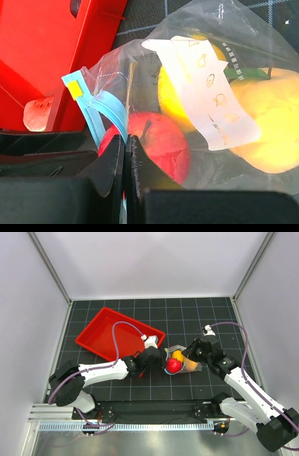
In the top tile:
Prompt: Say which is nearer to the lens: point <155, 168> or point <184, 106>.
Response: Point <155, 168>.

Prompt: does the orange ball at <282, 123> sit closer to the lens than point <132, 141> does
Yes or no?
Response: No.

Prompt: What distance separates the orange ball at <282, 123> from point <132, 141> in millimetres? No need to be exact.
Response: 117 millimeters.

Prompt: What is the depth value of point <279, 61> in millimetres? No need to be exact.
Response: 225 millimeters.

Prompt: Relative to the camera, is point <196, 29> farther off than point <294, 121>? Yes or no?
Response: Yes.

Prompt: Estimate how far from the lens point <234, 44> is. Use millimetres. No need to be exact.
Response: 233 millimeters.

